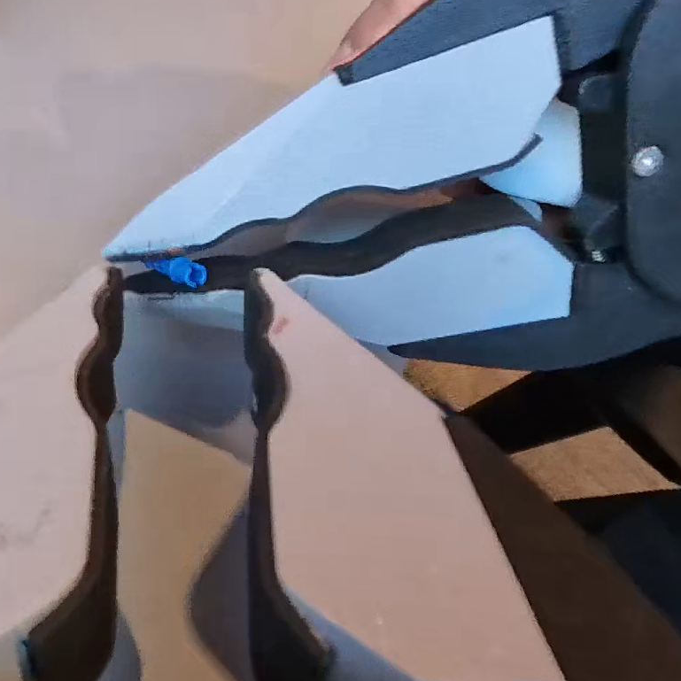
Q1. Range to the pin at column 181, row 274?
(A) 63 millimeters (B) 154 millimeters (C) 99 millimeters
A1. B

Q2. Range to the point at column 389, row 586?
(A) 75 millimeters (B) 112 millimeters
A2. A

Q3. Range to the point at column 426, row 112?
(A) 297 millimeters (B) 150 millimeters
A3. B

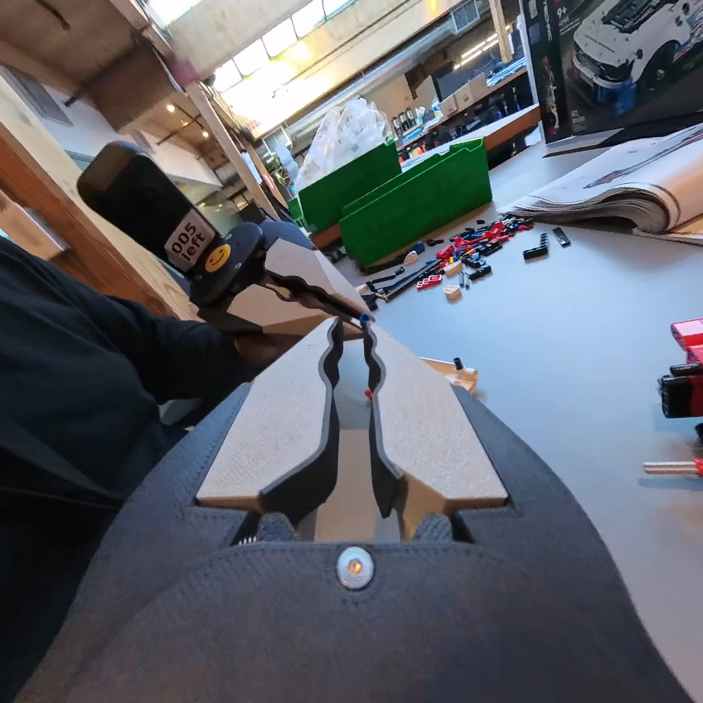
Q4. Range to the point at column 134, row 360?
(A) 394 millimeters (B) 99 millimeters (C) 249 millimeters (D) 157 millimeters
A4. A

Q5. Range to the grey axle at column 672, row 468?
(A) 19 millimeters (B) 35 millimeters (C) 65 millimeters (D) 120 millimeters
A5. D

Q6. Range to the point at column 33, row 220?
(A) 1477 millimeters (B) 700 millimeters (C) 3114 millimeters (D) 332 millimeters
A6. B

